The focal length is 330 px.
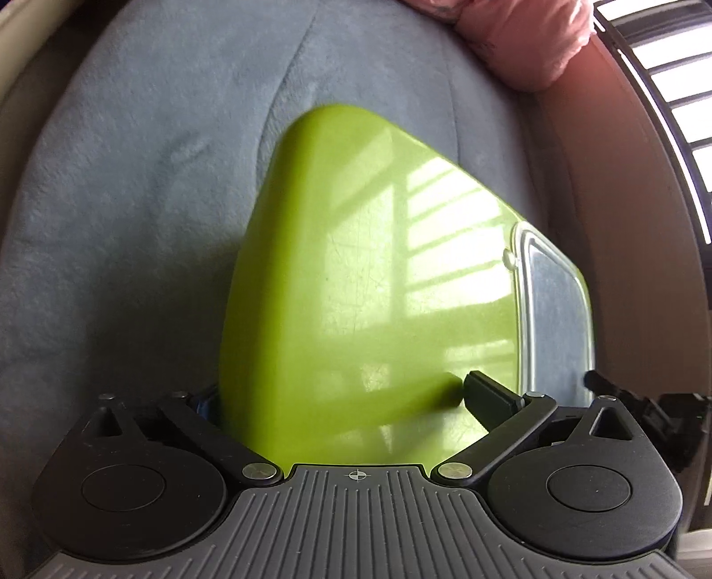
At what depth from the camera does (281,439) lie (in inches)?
3.68

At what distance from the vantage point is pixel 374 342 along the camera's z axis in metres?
0.12

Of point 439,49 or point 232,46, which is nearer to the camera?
point 232,46

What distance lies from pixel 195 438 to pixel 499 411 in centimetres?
10.0

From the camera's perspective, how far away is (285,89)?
0.935 ft

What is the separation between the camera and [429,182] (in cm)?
14.9

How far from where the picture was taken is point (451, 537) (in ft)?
0.14

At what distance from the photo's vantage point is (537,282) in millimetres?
205

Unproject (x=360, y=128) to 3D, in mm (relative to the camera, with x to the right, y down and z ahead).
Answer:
(1, -72, 129)

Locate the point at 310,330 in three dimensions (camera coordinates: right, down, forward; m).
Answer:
(-0.015, 0.010, 0.103)

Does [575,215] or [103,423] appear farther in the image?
[575,215]

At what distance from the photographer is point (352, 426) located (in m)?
0.11

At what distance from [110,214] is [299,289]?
17.7cm

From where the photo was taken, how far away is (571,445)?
0.211ft

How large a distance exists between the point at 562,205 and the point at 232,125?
0.65 meters

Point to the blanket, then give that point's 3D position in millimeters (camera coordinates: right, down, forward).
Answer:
[133,222], at (-155, -52, 188)

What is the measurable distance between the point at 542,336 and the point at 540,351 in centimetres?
1.1
